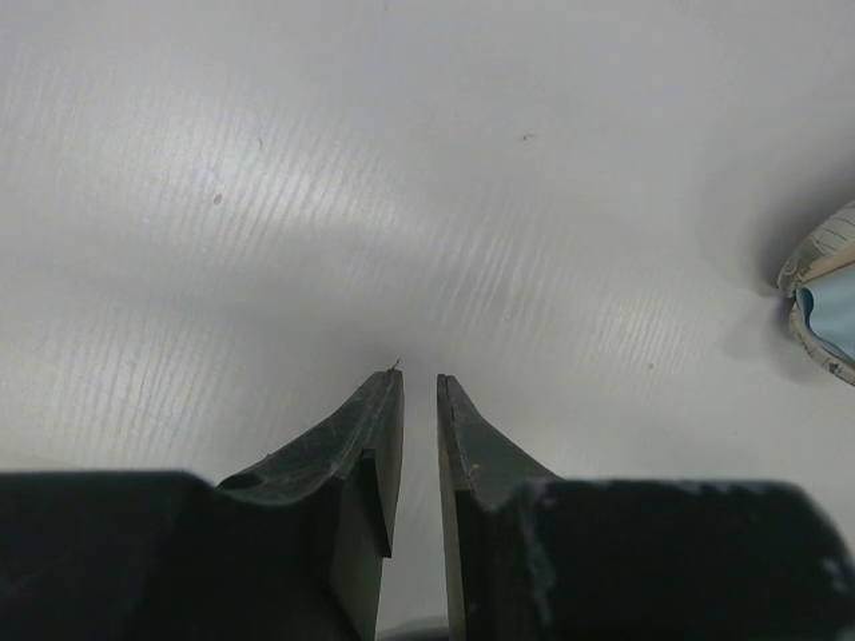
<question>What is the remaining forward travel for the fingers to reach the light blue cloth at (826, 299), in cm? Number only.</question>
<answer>7.4</answer>
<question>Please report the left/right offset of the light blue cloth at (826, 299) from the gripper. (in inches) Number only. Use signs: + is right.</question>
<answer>7.0</answer>
